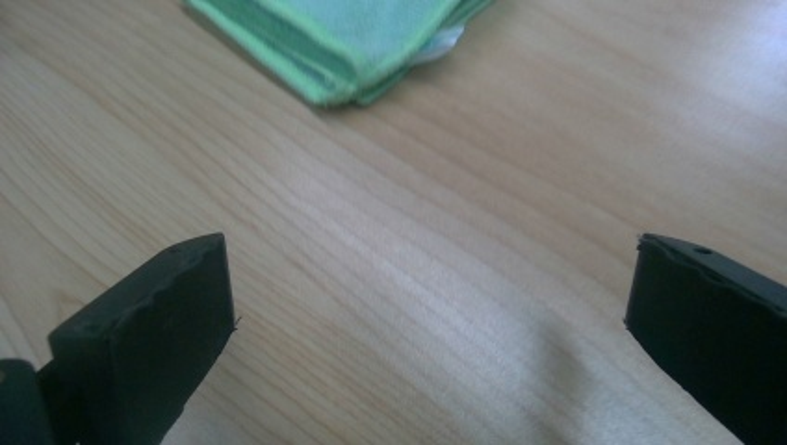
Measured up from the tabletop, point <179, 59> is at 0.0 centimetres.
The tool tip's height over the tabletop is 2.0 centimetres.
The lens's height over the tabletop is 12.3 centimetres.
